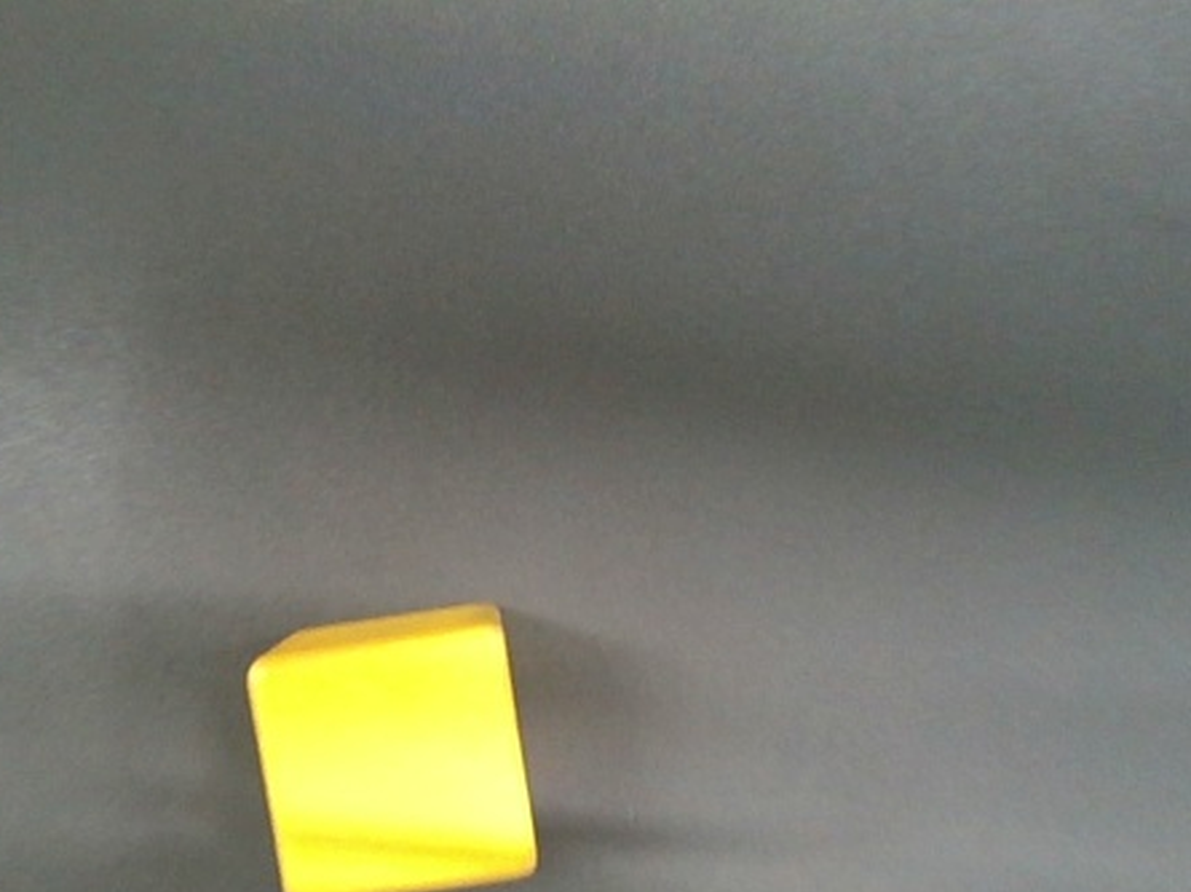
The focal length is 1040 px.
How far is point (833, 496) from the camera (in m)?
0.247
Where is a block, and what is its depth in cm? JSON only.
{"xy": [394, 762], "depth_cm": 20.0}
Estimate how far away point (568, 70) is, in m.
0.239
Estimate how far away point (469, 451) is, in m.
0.244
